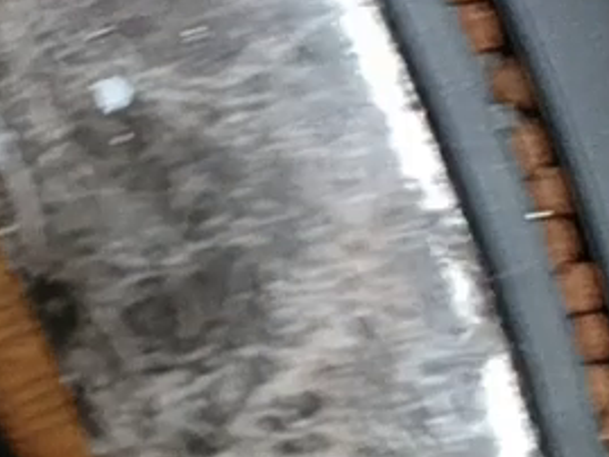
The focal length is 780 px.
Please report the distance between the lens and the spot at (71, 268). (in cm) Roughly is fine. Answer: ~11 centimeters.
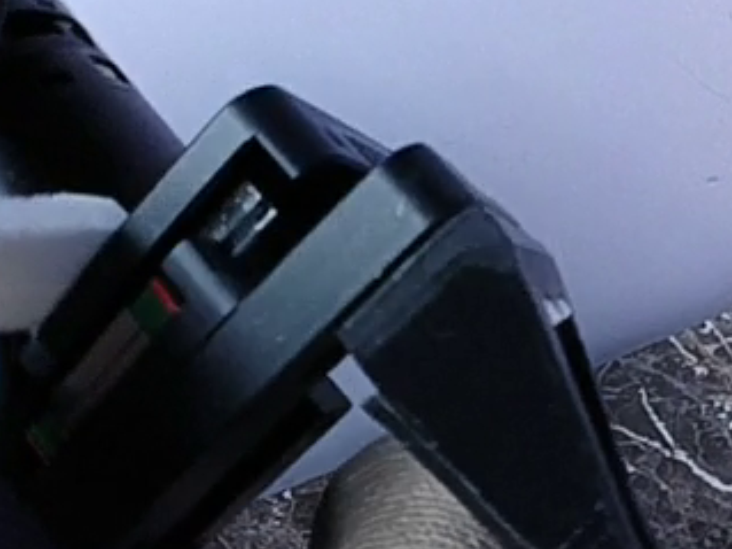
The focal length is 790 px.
Please report the distance between the lens and the spot at (639, 288). (in cm) Roughly is fine. Answer: ~71 centimeters.
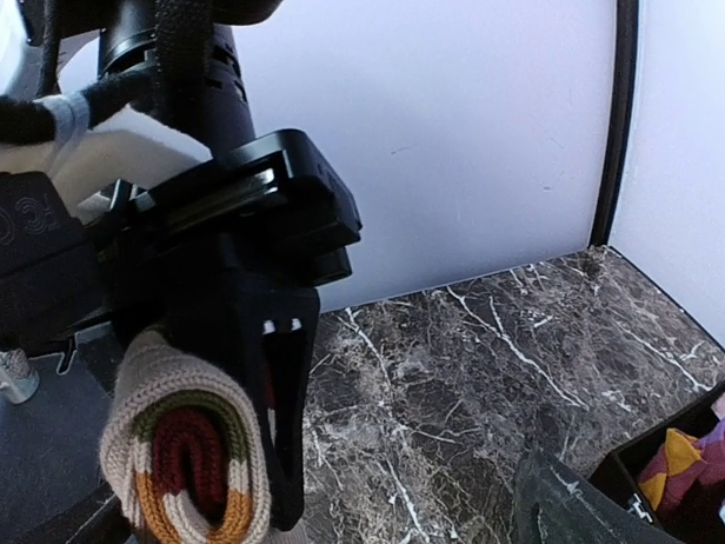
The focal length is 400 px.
Please report the distance between the lens and the spot at (476, 524). (in cm) Roughly is fine. Answer: ~33 centimeters.
